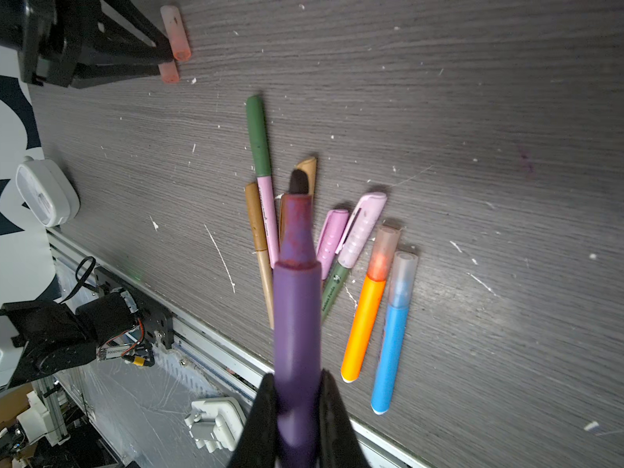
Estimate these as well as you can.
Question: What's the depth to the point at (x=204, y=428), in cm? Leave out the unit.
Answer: 34.0

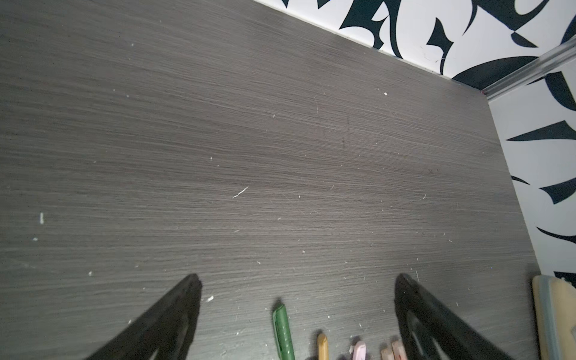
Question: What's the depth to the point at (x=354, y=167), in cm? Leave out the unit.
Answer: 34.8

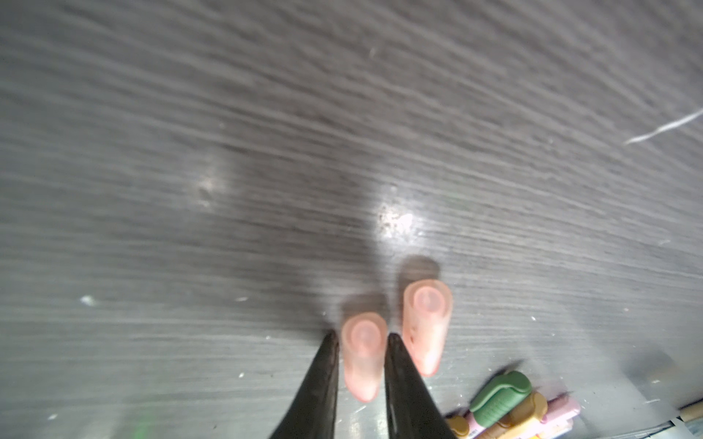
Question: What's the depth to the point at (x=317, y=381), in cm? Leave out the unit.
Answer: 6.9

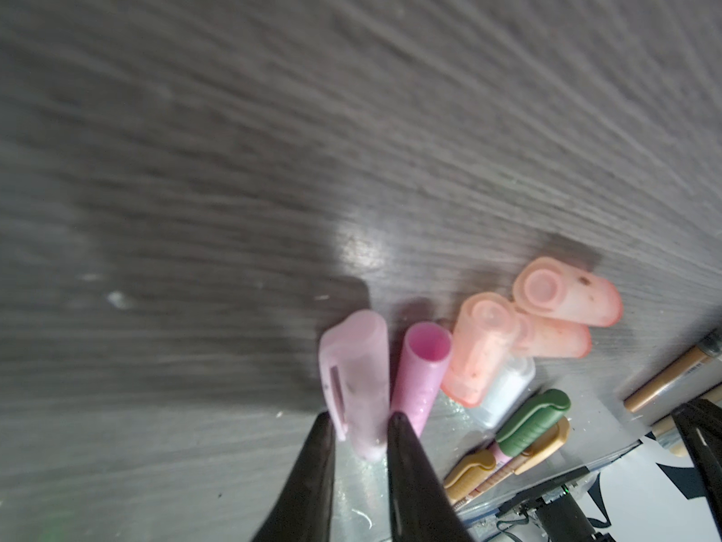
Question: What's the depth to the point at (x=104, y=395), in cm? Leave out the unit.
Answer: 6.5

